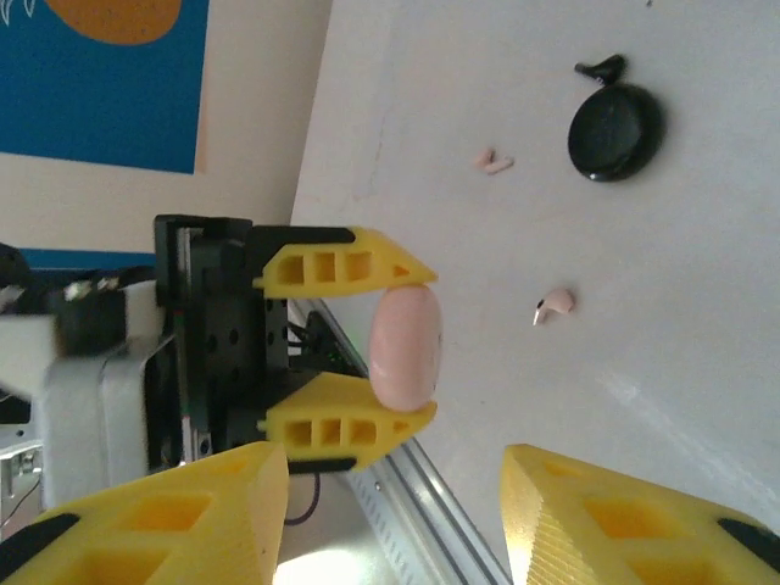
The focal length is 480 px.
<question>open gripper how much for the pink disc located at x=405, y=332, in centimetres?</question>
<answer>2.5cm</answer>
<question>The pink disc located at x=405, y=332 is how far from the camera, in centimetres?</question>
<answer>16.7cm</answer>
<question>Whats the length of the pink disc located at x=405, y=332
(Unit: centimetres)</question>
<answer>4.4cm</answer>
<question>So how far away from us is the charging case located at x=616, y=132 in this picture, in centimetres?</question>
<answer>23.7cm</answer>
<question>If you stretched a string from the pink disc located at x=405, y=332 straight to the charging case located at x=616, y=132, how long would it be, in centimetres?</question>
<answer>15.9cm</answer>
